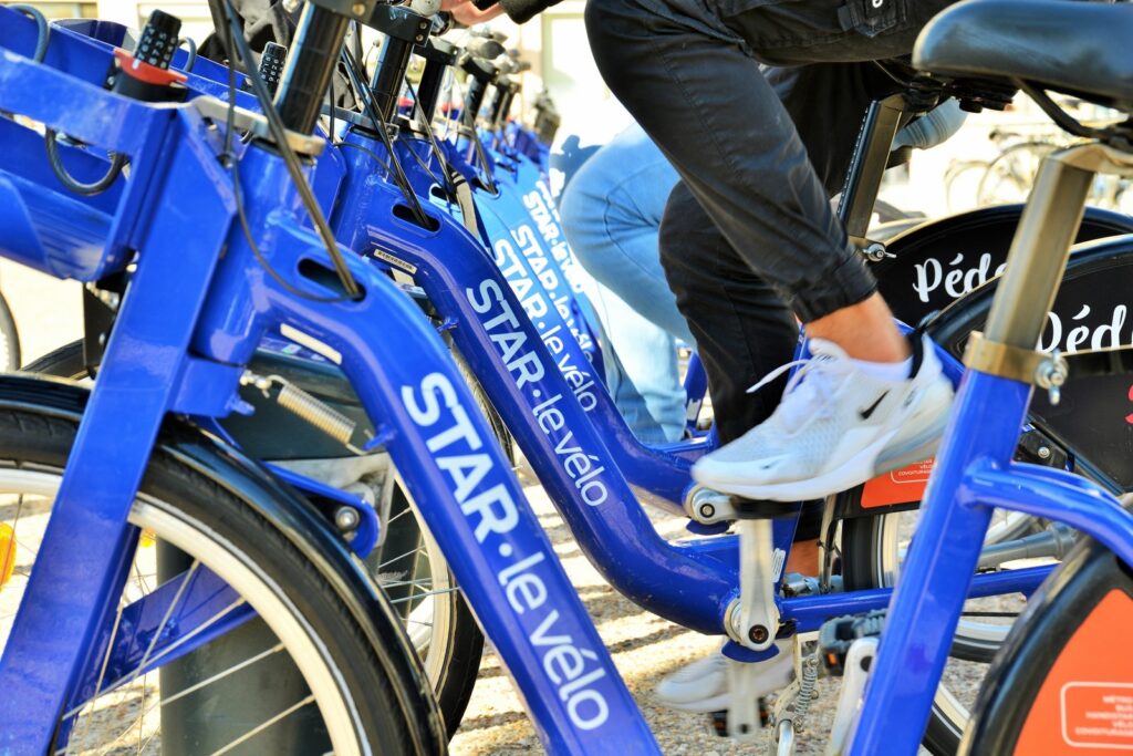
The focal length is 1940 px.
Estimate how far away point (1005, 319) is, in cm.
165.4
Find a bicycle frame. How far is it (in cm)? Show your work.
Pixel: (565, 421)
Endpoints: (344, 194), (803, 630)
Span in the image = √((803 - 344)² + (630 - 194)²) = 633 px
True span ≈ 73.5 cm
Distance = focal length · true span / span in the image = 1940 · 73.5 / 633 = 225.3 cm
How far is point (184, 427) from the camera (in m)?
1.640
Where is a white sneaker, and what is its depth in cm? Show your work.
Pixel: (833, 430)
Endpoints: (697, 482), (950, 384)
Span in the image = √((950 - 697)² + (482 - 384)²) = 271 px
True span ≈ 27.2 cm
Distance = focal length · true span / span in the image = 1940 · 27.2 / 271 = 194.7 cm
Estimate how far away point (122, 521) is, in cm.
162.0
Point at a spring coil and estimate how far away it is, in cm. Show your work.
Pixel: (314, 411)
Endpoints: (268, 379), (352, 436)
Span in the image = √((352 - 268)² + (436 - 379)²) = 102 px
True span ≈ 8.9 cm
Distance = focal length · true span / span in the image = 1940 · 8.9 / 102 = 169.3 cm
